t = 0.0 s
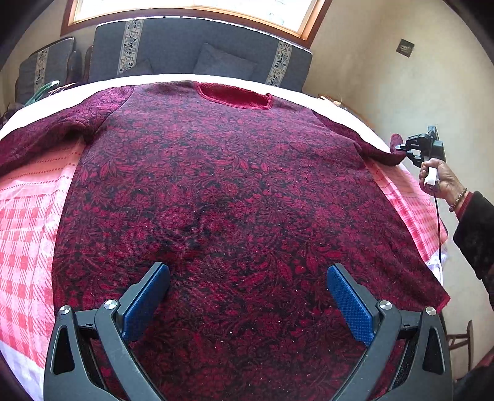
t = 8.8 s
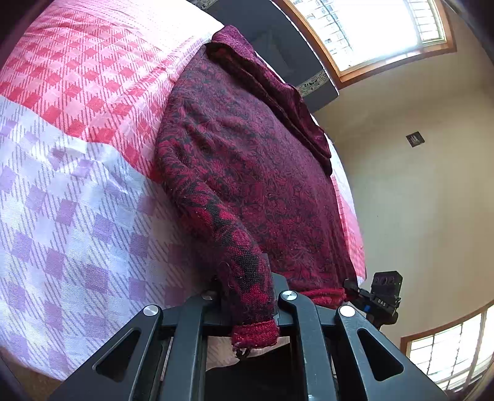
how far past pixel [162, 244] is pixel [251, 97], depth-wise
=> 13.5 centimetres
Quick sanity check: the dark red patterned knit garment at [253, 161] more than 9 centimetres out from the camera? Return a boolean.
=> true
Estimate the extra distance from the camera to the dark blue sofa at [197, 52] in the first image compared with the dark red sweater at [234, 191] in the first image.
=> 67.7 centimetres
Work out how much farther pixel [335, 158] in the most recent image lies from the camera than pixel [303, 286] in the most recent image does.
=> 61.6 centimetres
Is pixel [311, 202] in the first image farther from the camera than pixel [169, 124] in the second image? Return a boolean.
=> true
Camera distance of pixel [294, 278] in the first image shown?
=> 13.1 centimetres
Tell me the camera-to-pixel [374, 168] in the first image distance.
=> 35.3 centimetres
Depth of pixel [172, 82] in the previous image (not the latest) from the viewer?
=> 28.1 centimetres
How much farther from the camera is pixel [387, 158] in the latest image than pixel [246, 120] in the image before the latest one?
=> 125.8 centimetres
